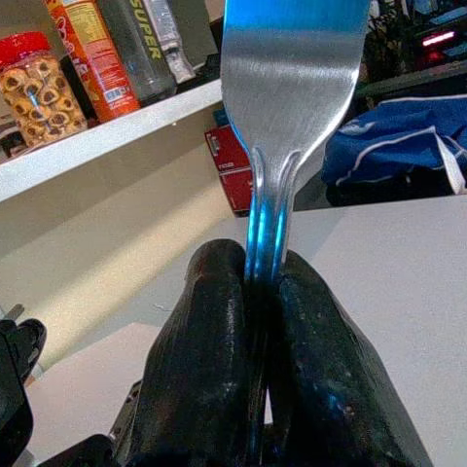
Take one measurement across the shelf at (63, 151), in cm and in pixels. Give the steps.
Actual size ≈ 3.4 cm
Edges: (59, 141), (71, 169)
Size in the image = √((71 − 59)² + (169 − 141)²) = 30 px
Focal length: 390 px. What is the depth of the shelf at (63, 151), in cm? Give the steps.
Distance from the camera = focal length × actual size ÷ size in the image = 390 × 3.4 ÷ 30 = 44.2 cm
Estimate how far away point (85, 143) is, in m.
0.475
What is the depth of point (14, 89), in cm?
51.8
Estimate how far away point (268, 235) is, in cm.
8.3
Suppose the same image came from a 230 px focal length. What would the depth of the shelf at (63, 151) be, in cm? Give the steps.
Distance from the camera = focal length × actual size ÷ size in the image = 230 × 3.4 ÷ 30 = 26.1 cm
